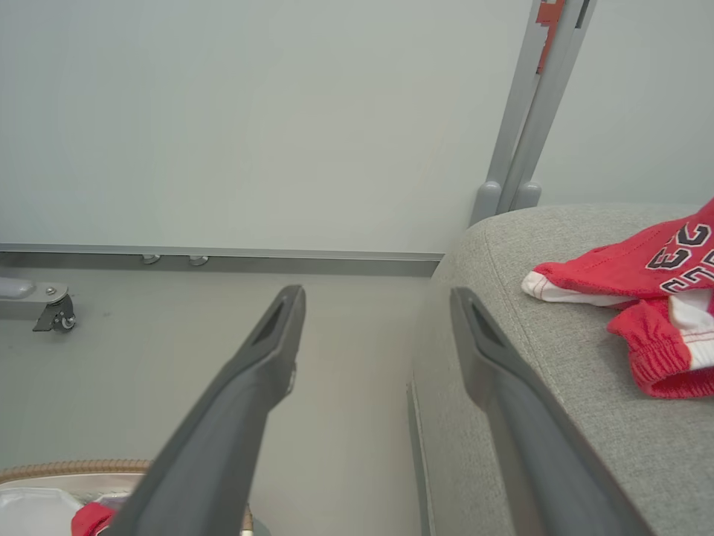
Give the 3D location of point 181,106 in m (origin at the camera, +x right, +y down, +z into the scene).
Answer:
(-0.260, -0.239, 0.538)

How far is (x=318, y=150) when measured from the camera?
58.4 centimetres

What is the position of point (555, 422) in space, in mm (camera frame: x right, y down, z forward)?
(36, 28, 66)

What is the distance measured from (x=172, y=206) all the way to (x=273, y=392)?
2.163 feet

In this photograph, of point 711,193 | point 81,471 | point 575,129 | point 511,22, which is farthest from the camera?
point 711,193

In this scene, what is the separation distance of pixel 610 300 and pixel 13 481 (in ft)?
1.753

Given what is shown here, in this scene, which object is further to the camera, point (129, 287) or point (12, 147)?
point (129, 287)

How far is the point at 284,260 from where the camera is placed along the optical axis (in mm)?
812

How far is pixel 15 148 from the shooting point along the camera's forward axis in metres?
0.578

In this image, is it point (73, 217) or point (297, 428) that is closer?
point (297, 428)

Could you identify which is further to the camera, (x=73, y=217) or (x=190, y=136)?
(x=73, y=217)

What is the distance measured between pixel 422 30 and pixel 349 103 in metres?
0.135

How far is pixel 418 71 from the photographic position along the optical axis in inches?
19.95

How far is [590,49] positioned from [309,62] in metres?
0.385

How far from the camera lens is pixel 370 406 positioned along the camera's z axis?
559 millimetres

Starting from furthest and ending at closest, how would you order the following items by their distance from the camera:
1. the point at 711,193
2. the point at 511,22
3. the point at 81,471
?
the point at 711,193, the point at 511,22, the point at 81,471

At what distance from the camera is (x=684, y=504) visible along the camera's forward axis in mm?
158

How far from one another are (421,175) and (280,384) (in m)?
0.568

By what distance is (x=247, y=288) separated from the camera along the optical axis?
0.741 m

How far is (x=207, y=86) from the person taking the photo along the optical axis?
521 mm

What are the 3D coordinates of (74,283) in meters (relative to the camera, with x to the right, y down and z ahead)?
(-0.578, 0.031, 0.744)

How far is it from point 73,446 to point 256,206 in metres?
0.445

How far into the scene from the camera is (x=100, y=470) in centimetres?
34.7
